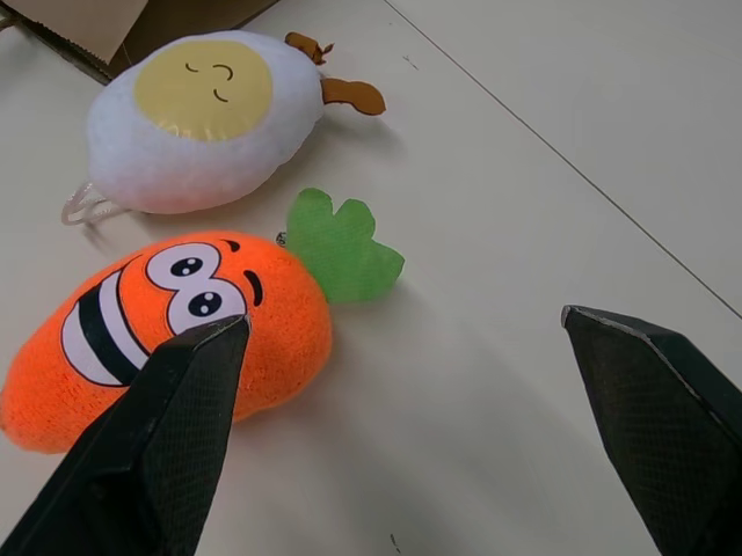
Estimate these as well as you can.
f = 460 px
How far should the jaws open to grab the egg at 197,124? 6.7 centimetres
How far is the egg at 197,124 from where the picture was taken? 16.8 centimetres
